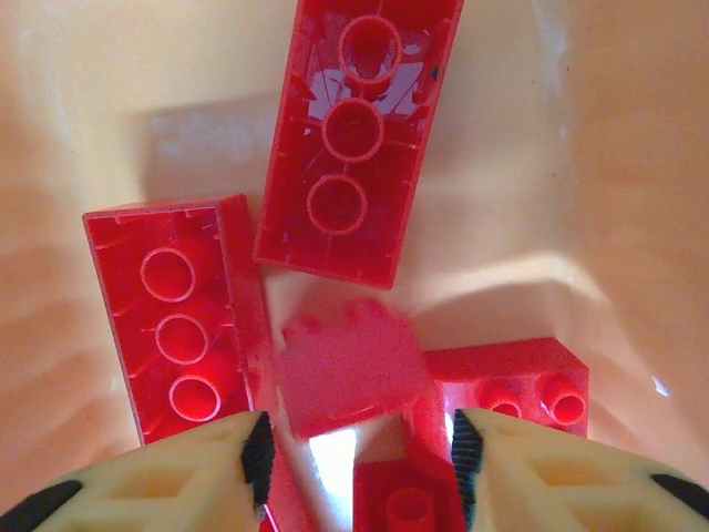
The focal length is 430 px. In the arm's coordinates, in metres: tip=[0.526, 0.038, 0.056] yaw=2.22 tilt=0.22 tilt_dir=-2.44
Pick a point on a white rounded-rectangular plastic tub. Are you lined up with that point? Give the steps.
White rounded-rectangular plastic tub: pixel (559, 224)
Going straight down, the gripper lands at: (363, 395)
Gap right in the picture ≈ 0.054 m
Gap up in the picture ≈ 0.039 m
Picture right, in the arm's axes = (cos(yaw), sin(yaw)) = (cos(2.22), sin(2.22)) = (-0.605, 0.797)
Picture up, in the arm's axes = (-sin(yaw), cos(yaw)) = (-0.797, -0.605)
Move = gap right · picture right + gap up · picture up = 0.054 · (-0.605, 0.797) + 0.039 · (-0.797, -0.605) = (-0.064, 0.019) m
Target = tip + move = (0.526, 0.038) + (-0.064, 0.019) = (0.462, 0.057) m
Length of the move = √((-0.064)² + 0.019²) = 0.067 m
Lined up (within 0.02 m)? 0.067 ≥ 0.02, so no
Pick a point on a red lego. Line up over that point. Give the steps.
Red lego: pixel (368, 60)
Going straight down, the gripper lands at: (363, 395)
Gap right in the picture ≈ 0.002 m
Gap up in the picture ≈ 0.079 m
Picture right, in the arm's axes = (cos(yaw), sin(yaw)) = (cos(2.22), sin(2.22)) = (-0.605, 0.797)
Picture up, in the arm's axes = (-sin(yaw), cos(yaw)) = (-0.797, -0.605)
Move = gap right · picture right + gap up · picture up = 0.002 · (-0.605, 0.797) + 0.079 · (-0.797, -0.605) = (-0.064, -0.046) m
Target = tip + move = (0.526, 0.038) + (-0.064, -0.046) = (0.462, -0.008) m
Length of the move = √((-0.064)² + (-0.046)²) = 0.079 m
Lined up before the move (within 0.02 m)? 0.079 ≥ 0.02, so no
